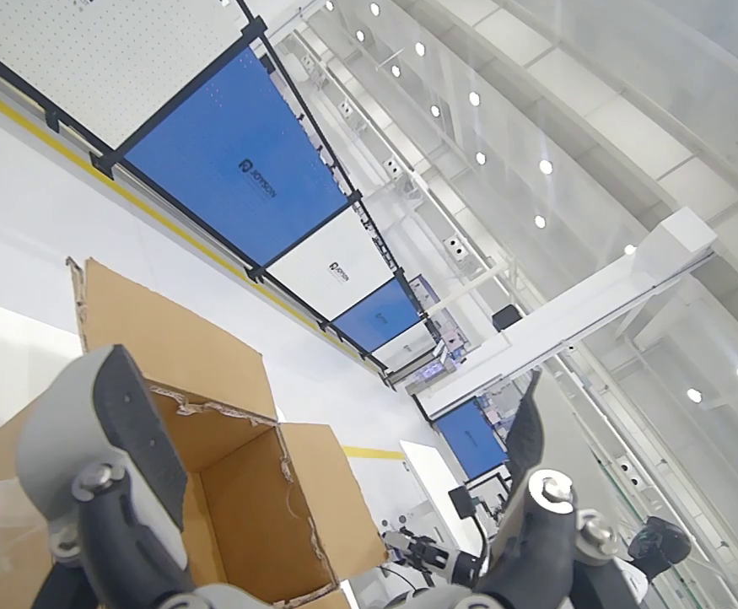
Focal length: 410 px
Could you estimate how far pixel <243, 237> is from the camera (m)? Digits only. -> 3.022
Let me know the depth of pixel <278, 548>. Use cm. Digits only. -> 48.1
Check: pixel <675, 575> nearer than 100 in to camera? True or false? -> false
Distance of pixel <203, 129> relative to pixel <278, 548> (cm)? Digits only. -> 240.5
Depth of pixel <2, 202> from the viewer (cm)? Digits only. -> 135.4
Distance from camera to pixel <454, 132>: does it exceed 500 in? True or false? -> false
